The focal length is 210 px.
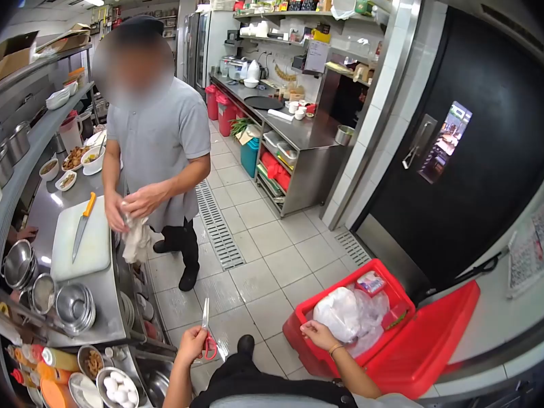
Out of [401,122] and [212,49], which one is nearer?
[401,122]

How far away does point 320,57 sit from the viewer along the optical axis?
1495 mm

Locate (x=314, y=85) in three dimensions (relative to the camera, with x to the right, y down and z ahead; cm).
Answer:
(40.8, -115.5, 177.8)

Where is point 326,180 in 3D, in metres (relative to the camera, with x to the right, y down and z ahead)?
(0.506, -0.217, 1.881)

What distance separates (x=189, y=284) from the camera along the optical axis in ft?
4.38

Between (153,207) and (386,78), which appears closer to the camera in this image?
(153,207)

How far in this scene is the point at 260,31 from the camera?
189.3 cm

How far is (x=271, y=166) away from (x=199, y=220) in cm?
79.9

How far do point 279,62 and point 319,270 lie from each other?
91.11 inches

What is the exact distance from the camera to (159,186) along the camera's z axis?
0.51m

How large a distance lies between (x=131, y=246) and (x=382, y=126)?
150.7 centimetres

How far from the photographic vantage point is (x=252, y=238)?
1.76 meters

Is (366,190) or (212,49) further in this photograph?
(212,49)

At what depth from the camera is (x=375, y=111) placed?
1.17 m

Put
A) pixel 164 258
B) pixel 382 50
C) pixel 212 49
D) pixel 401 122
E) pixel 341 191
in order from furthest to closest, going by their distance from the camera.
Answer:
pixel 212 49, pixel 341 191, pixel 164 258, pixel 401 122, pixel 382 50

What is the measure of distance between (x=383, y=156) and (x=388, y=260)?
1003mm

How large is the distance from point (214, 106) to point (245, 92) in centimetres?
80.7

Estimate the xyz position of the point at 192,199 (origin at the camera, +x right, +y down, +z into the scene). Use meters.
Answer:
(-0.356, -0.022, 0.892)

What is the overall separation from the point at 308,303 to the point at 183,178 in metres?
0.81

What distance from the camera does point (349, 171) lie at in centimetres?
153.2

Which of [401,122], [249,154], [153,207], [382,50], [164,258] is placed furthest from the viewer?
[249,154]

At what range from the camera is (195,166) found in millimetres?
663

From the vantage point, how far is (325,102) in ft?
5.92
